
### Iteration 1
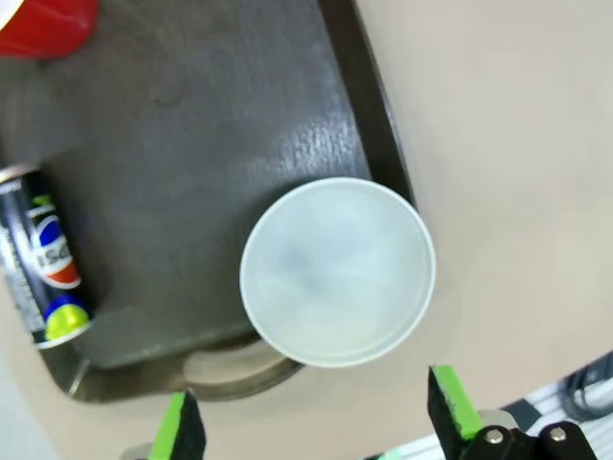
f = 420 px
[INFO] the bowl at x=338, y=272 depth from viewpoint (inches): 11.4
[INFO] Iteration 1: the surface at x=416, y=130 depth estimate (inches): 11.7

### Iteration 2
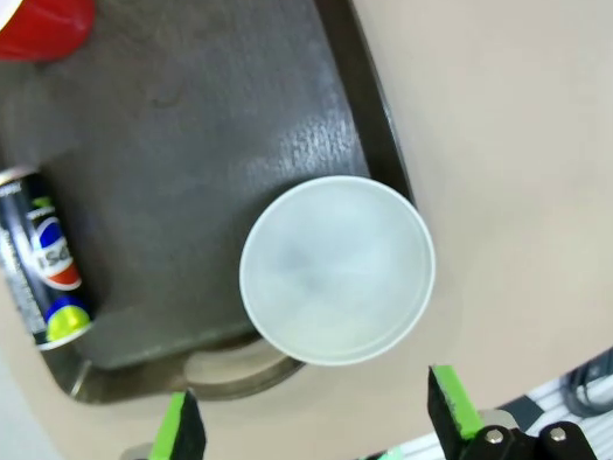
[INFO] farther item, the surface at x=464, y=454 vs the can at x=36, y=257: can at x=36, y=257
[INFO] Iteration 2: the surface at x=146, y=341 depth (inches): 11.6
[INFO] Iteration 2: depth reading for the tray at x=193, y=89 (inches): 10.5
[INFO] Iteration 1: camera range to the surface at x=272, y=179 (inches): 11.2
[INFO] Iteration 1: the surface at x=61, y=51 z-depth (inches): 9.3
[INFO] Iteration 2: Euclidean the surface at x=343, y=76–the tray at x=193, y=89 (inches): 4.0
